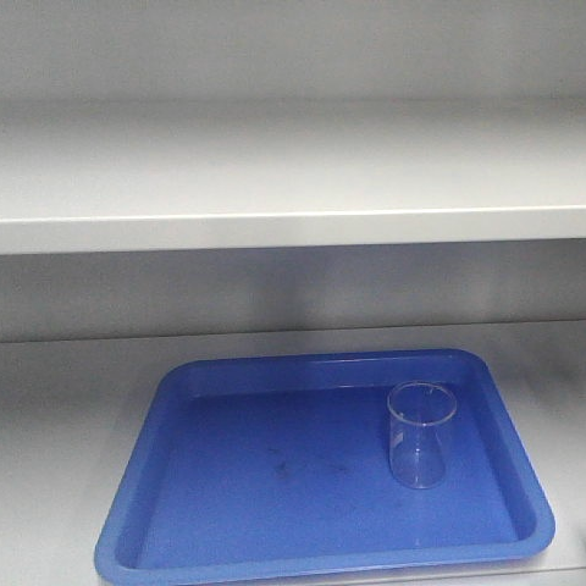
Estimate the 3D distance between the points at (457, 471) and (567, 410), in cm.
15.3
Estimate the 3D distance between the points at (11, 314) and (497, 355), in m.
0.58
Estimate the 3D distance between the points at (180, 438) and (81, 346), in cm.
24.6
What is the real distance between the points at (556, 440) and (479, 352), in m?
0.16
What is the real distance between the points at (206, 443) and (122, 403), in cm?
12.5
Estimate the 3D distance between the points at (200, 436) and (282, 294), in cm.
22.2
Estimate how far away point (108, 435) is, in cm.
57.8
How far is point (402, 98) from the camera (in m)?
0.65
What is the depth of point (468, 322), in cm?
77.3
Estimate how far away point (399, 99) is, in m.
0.65
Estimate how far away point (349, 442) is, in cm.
56.5
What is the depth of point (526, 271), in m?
0.75
